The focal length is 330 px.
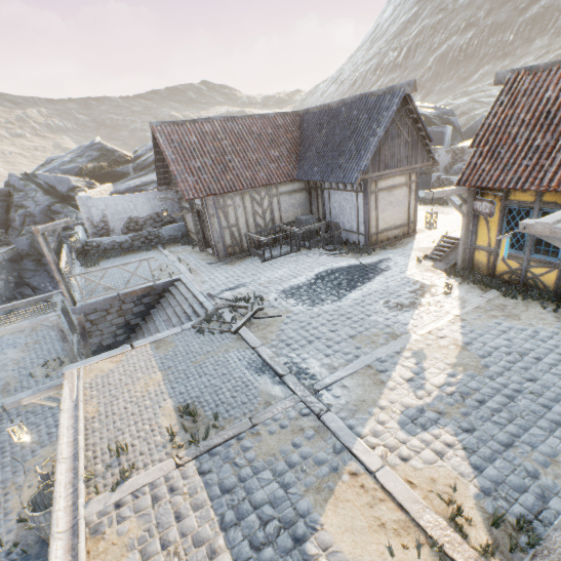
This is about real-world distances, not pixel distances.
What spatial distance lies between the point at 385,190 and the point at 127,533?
528 inches

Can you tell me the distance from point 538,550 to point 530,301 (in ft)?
22.6

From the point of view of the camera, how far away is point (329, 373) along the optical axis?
7106 millimetres

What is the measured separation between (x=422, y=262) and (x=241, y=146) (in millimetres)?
9934

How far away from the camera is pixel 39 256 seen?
23786 millimetres

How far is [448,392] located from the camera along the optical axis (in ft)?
20.0

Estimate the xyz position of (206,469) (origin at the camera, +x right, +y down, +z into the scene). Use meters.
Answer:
(-1.21, 3.13, 5.37)

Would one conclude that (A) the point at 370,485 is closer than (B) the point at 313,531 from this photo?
No

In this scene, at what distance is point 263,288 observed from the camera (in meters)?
11.9

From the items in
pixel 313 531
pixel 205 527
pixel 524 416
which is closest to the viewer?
pixel 313 531

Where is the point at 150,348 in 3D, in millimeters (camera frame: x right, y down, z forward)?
(-3583, 1891, 9235)

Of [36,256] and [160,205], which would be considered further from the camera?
[36,256]

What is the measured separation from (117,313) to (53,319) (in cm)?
206

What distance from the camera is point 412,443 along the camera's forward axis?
520 centimetres

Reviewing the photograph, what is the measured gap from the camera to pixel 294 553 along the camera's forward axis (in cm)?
403

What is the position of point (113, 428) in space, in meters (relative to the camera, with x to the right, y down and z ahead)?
(-3.31, 2.95, 6.60)

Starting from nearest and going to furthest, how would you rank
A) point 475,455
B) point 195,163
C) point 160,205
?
point 475,455
point 195,163
point 160,205

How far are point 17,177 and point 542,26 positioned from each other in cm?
9619

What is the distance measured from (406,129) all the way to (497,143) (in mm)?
4830

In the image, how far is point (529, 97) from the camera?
9.06 metres

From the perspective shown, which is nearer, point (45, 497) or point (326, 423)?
point (326, 423)

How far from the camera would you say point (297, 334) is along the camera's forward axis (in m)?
8.75

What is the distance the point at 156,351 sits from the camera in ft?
29.7
